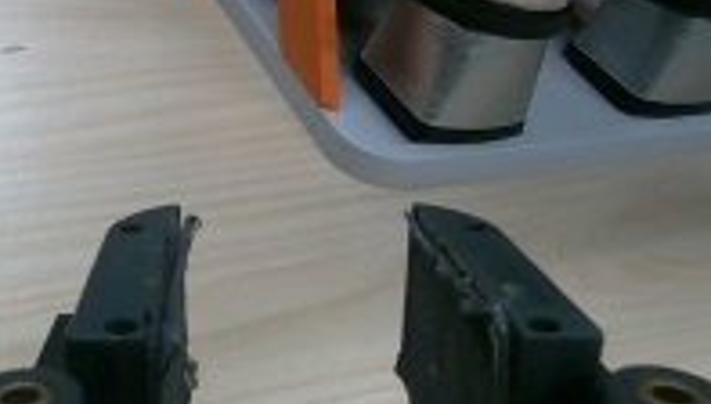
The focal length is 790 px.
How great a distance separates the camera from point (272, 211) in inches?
9.72

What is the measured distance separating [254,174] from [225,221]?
27 millimetres

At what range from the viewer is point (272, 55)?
0.306 m

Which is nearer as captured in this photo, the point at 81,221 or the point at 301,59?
the point at 81,221

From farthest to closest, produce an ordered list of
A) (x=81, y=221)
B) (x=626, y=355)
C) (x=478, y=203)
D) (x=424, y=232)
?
(x=478, y=203), (x=626, y=355), (x=81, y=221), (x=424, y=232)

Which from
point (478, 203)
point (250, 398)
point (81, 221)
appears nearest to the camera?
point (250, 398)

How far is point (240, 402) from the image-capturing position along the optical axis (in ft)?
0.620

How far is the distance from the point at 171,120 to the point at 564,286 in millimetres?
141

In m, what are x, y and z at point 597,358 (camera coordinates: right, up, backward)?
(0.022, -0.015, -0.078)

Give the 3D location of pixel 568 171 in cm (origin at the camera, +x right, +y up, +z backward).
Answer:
(7.9, 1.2, -31.4)

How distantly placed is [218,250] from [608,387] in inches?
6.48

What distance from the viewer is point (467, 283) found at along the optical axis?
86 mm

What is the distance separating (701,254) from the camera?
0.299 metres

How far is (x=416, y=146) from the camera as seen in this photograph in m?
0.276

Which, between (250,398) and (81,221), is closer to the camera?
(250,398)

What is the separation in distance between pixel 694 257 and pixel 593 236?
3.8 centimetres

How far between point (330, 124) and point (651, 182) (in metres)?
0.135

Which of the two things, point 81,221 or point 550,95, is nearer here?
point 81,221

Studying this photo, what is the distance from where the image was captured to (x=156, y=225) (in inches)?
3.72

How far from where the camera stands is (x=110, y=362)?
0.072 meters

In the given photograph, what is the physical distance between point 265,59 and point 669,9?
15.5 cm

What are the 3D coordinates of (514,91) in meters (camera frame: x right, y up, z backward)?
(0.053, 0.038, -0.280)

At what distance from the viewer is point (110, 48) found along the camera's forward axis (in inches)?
11.47
